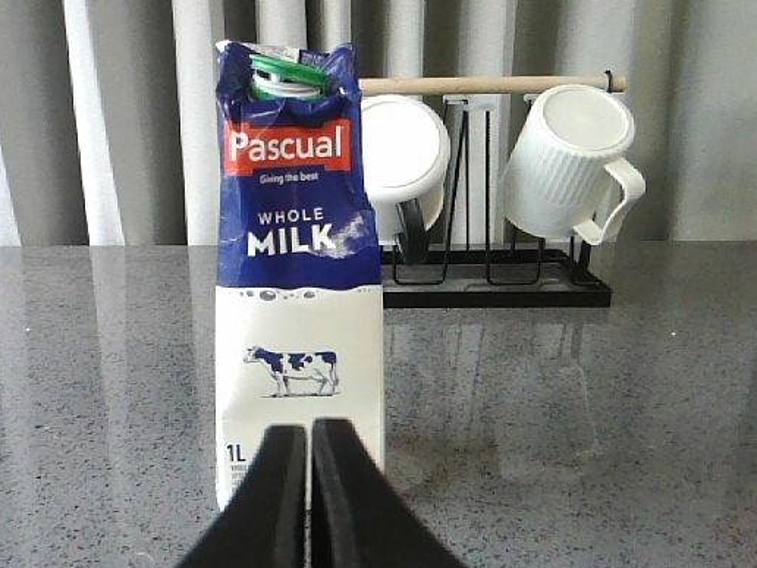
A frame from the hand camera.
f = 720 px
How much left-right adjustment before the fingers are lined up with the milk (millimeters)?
left 7

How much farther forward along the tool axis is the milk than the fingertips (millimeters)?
169

